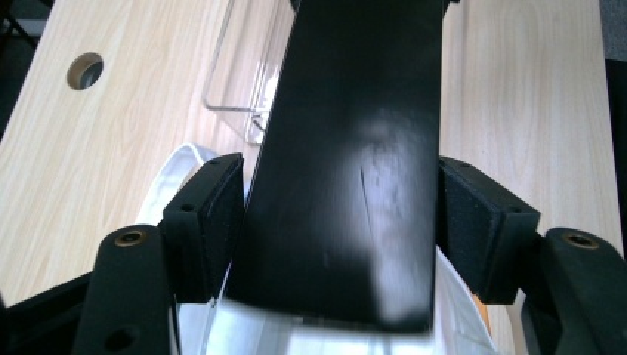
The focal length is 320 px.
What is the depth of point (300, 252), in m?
0.09
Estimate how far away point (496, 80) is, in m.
0.27
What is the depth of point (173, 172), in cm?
28.3
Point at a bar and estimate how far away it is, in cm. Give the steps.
Position in the image: (348, 148)
Edges: (259, 159), (438, 167)
Apparent span = √((438 − 259)² + (167 − 159)²) = 179 px
Real span ≈ 5.1 cm
Depth = focal length × real span ÷ apparent span = 320 × 5.1 ÷ 179 = 9.1 cm
